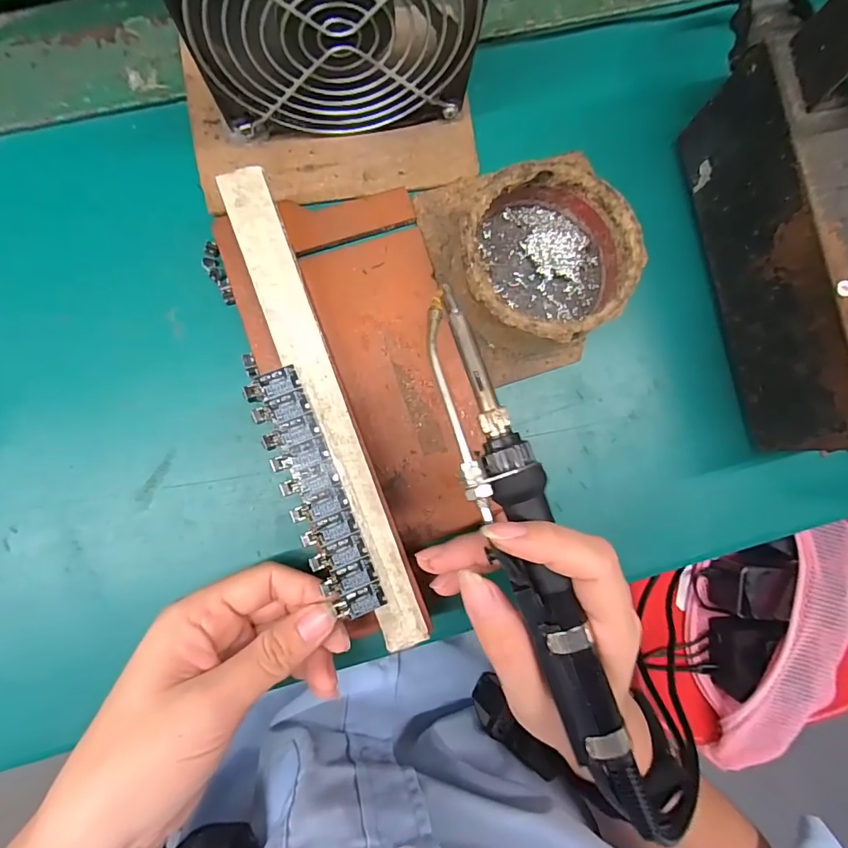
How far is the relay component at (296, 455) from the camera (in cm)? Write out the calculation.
Endpoints: (270, 461), (329, 453)
True size ≈ 2.5 cm
Apparent size = √((329 - 270)² + (461 - 453)²) = 60 px
Focal length ≈ 470 px
Depth = focal length · true size / apparent size = 470 · 2.5 / 60 = 19.6 cm
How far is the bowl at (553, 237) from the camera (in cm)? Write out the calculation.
Endpoints: (560, 156), (560, 343)
True size ≈ 9.2 cm
Apparent size = 343 - 156 = 187 px
Depth = focal length · true size / apparent size = 470 · 9.2 / 187 = 23.1 cm
